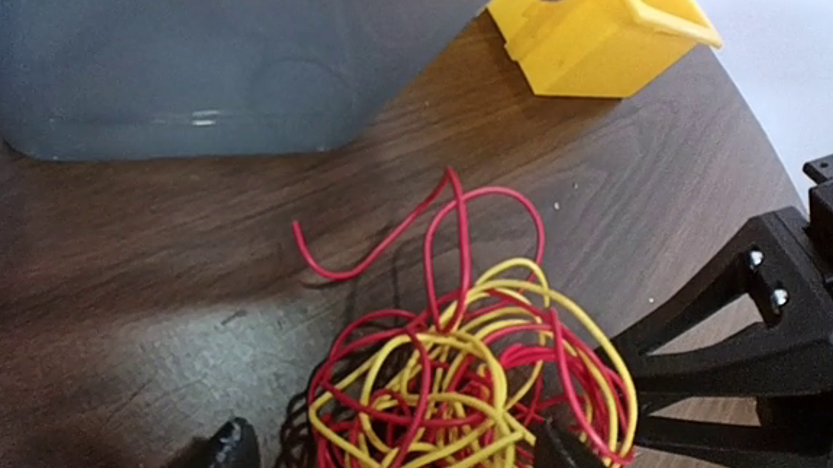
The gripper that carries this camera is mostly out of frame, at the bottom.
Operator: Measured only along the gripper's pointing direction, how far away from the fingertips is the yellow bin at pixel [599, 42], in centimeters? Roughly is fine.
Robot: Roughly 16 cm
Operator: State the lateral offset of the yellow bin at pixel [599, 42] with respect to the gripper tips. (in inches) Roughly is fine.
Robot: 4 in to the right
